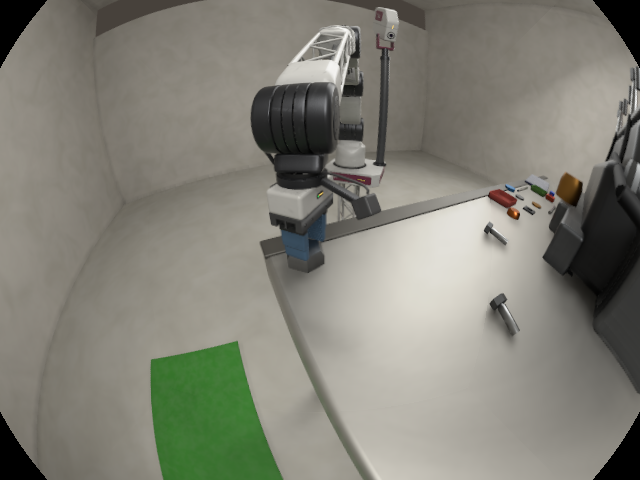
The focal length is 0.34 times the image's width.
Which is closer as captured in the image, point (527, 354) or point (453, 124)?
point (527, 354)

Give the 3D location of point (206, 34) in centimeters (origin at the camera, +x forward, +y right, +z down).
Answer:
(196.1, -174.2, -315.3)

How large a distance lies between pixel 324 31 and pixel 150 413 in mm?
1707

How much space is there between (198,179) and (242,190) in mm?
1241

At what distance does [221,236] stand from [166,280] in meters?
0.672

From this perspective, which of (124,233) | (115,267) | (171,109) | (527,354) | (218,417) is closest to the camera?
(527,354)

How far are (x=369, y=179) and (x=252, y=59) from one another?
3168 mm

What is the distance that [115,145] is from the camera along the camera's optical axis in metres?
2.241

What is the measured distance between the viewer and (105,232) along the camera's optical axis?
6.825ft

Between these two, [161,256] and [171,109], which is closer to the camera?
[161,256]

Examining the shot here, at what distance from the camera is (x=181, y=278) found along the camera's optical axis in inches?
57.81

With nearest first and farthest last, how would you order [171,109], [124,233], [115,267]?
[115,267] → [124,233] → [171,109]

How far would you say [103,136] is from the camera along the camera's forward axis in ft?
6.670

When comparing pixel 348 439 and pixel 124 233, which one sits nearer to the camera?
pixel 348 439

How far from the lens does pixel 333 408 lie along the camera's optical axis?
182 millimetres

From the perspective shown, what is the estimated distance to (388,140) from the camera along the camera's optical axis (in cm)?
439.5

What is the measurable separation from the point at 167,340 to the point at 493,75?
5.746m

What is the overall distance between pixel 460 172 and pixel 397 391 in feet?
15.032

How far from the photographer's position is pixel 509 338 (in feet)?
0.702

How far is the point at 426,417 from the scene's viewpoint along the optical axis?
0.159 m

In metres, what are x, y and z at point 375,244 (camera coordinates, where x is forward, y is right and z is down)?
(0.404, 0.105, 0.008)

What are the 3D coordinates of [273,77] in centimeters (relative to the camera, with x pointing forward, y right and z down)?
(284.5, -76.2, -266.3)

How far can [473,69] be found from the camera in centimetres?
263.4
